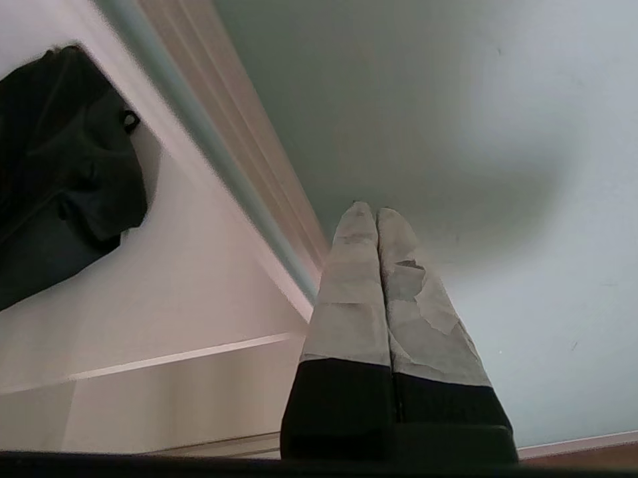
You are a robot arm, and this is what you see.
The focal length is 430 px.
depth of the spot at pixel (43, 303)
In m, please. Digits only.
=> 0.537
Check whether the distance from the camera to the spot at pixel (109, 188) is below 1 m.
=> Yes
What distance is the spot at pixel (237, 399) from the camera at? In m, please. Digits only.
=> 0.874
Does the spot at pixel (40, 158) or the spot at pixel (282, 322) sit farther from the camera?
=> spot at pixel (40, 158)
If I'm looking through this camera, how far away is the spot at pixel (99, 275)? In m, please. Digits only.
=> 0.538
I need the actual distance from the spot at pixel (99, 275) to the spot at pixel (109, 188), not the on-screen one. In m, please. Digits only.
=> 0.115
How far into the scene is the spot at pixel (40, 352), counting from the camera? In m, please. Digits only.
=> 0.500
